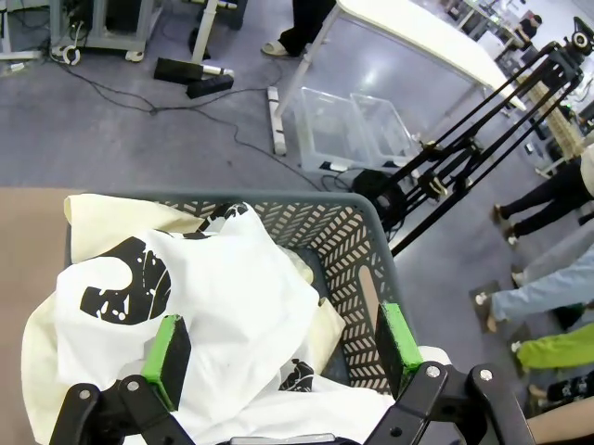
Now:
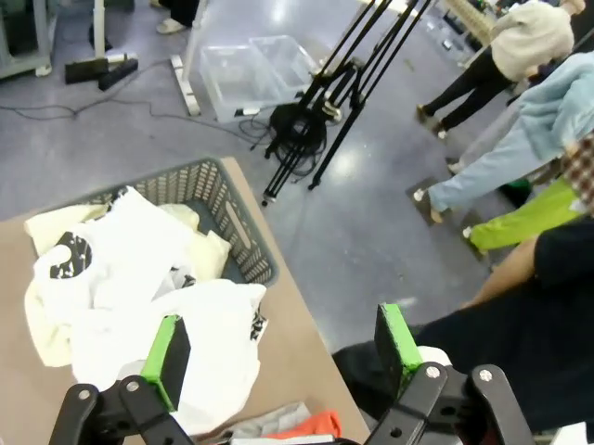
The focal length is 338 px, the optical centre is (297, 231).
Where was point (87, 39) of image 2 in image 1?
[187, 41]
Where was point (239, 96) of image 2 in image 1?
[329, 149]
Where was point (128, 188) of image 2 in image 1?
[246, 206]
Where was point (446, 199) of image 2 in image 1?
[508, 309]
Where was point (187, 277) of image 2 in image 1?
[300, 366]
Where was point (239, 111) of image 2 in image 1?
[327, 164]
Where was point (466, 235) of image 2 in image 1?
[514, 348]
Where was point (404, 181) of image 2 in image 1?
[469, 280]
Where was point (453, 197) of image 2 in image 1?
[515, 309]
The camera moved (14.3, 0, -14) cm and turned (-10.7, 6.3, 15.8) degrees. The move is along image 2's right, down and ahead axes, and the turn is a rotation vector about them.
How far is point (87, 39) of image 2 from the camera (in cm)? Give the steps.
Match in image 1: (187, 41)
Lens distortion: too large to triangulate
Depth by eye ≈ 167.4 cm
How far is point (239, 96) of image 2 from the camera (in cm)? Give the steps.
Match in image 1: (329, 149)
Lens distortion: too large to triangulate
Depth by eye ≈ 188.6 cm
